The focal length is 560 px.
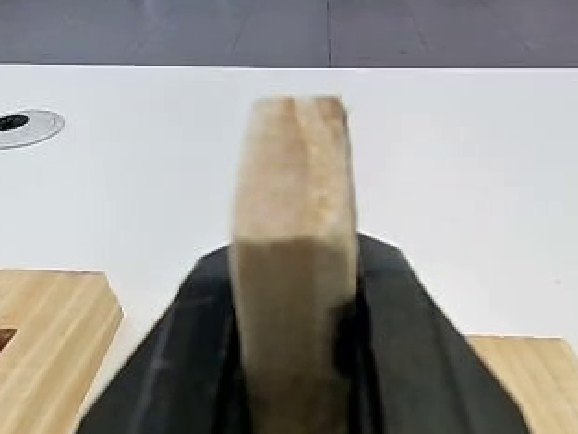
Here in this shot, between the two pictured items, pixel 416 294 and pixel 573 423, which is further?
pixel 573 423

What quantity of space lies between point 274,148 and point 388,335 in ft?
0.088

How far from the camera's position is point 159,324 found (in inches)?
2.72

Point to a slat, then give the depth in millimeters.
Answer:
(289,290), 62 millimeters

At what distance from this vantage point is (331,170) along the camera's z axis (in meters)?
0.067

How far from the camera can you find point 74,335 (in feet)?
0.497

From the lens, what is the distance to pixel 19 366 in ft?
0.468

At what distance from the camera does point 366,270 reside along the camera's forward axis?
0.233ft

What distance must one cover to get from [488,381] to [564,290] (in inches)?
6.52

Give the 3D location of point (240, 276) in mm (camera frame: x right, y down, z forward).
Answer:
(-5, 7, 62)

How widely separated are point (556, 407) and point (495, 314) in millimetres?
58

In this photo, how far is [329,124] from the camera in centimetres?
7.4

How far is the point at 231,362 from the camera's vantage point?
6.5cm

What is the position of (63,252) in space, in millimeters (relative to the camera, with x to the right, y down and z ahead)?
(-92, 14, 235)

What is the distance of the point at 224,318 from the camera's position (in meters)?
0.068
